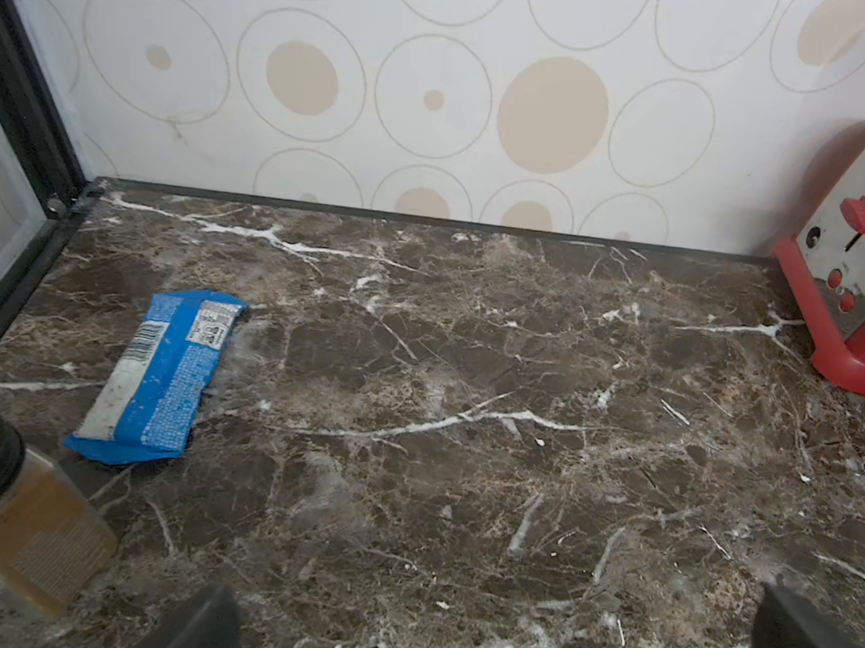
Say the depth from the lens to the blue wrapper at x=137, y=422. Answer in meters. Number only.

0.306

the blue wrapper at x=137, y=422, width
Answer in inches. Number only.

2.3

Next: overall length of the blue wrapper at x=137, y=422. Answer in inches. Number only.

5.0

